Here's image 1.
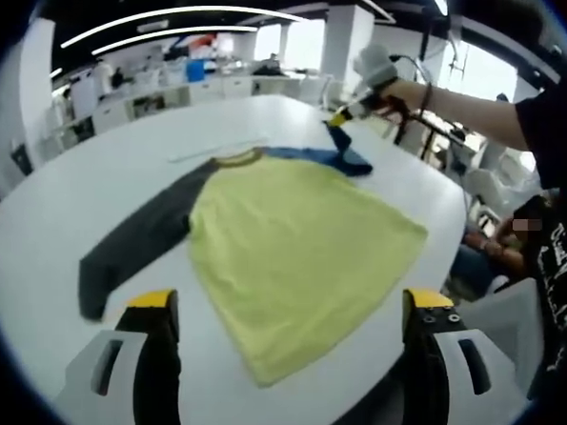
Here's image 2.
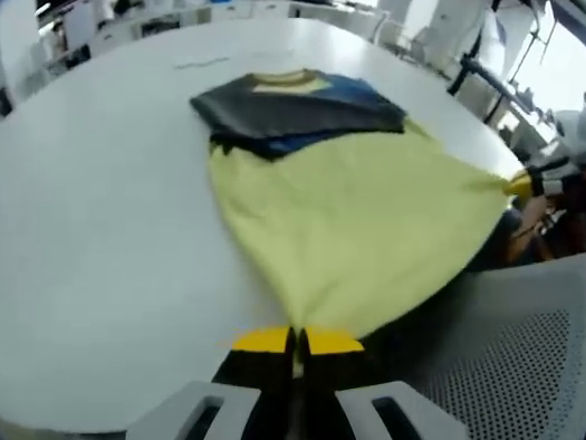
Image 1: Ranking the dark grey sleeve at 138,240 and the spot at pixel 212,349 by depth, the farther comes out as the dark grey sleeve at 138,240.
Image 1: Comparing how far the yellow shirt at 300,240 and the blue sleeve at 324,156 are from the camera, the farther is the blue sleeve.
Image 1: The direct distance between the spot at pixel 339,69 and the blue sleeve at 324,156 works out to 4151 millimeters.
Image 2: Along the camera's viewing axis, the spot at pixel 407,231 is 183 millimeters out.
